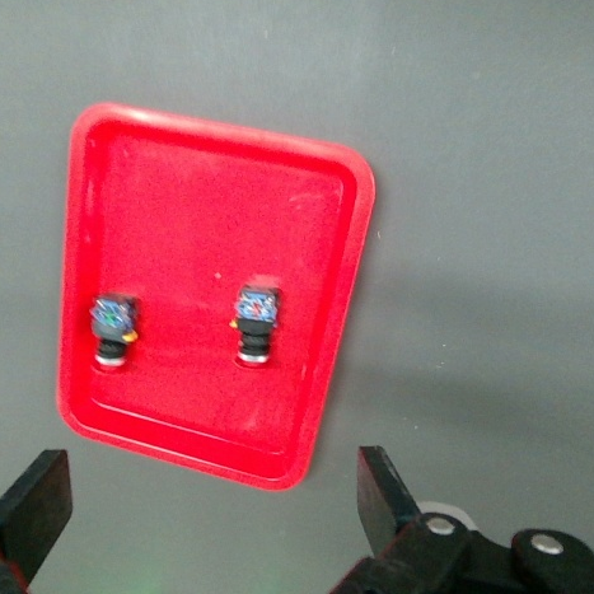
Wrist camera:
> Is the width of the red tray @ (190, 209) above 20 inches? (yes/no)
No
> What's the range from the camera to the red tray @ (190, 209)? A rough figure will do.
About 18 inches
